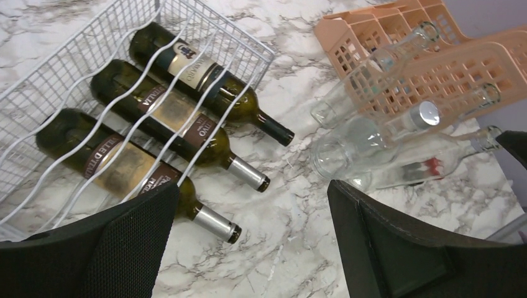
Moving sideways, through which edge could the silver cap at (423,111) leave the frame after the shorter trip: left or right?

right

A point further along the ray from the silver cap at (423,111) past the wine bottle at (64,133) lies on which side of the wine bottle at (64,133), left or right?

left

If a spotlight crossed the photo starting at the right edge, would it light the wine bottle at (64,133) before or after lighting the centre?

after

